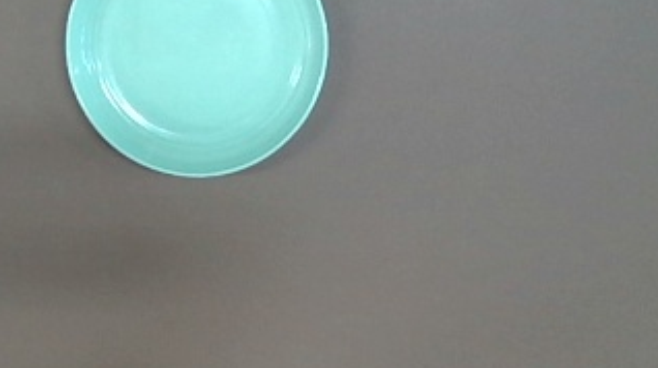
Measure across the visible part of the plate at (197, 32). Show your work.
Real size ≈ 19.7 cm
Opposite edges: (67, 45), (327, 45)
Apparent size = 327 - 67 = 260 px
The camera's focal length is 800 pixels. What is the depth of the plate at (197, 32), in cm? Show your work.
Depth = focal length * real size / apparent size = 800 * 19.7 / 260 = 60.6 cm
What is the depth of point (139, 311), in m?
0.675
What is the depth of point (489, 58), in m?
0.620
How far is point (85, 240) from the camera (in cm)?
66.5
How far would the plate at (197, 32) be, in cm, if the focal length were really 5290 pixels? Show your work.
Depth = focal length * real size / apparent size = 5290 * 19.7 / 260 = 400.8 cm
